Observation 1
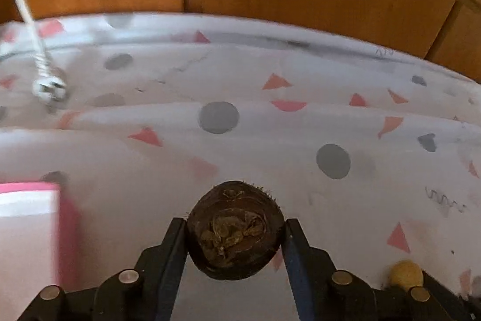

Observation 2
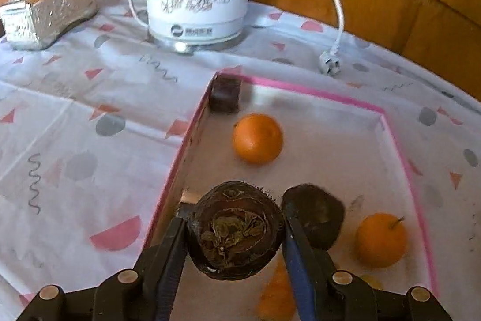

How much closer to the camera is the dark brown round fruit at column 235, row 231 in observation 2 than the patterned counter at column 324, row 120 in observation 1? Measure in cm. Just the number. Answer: 11.2
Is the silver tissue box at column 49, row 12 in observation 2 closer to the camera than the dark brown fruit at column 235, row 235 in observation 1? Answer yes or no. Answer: No.
